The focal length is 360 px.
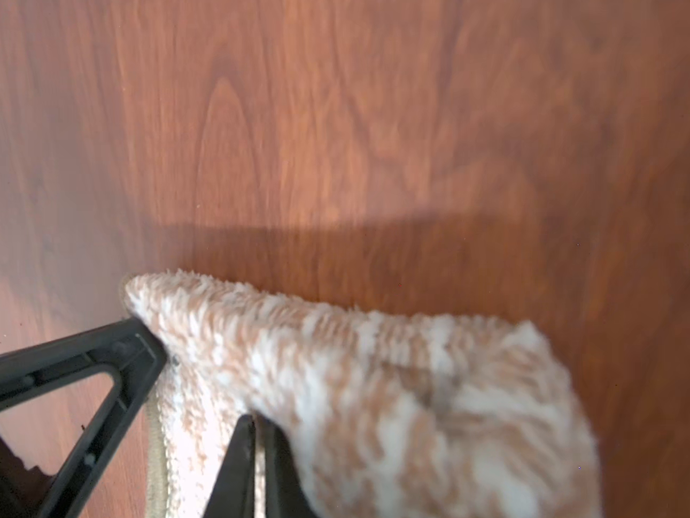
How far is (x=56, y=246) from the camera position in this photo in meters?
0.163

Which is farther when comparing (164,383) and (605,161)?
(164,383)

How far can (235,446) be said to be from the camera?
0.080m

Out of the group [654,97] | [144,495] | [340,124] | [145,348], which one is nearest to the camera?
[654,97]

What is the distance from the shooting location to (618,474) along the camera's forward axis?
7.3 cm

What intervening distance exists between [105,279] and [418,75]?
14.8cm

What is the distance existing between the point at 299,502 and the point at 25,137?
0.663ft

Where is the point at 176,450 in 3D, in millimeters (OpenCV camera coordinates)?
(-57, 60, 116)

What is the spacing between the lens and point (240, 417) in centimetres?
9.6

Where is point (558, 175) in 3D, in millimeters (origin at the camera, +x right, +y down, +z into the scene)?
(32, -13, 64)

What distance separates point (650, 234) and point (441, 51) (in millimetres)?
40

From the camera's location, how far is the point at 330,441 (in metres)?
0.071

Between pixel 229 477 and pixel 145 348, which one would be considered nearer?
pixel 229 477

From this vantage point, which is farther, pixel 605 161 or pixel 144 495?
pixel 144 495

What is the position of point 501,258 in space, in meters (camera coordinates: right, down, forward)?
(0.026, 0.000, 0.071)

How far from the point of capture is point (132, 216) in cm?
12.2

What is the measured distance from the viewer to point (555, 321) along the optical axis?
0.230 feet

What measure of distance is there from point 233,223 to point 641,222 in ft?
0.271

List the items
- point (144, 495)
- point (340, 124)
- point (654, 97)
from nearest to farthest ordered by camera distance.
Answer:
point (654, 97)
point (340, 124)
point (144, 495)

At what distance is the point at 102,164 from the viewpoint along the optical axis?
124mm

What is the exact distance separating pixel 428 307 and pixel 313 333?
2.5 centimetres

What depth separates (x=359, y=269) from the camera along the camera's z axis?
85 millimetres

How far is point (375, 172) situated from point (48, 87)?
0.155 metres
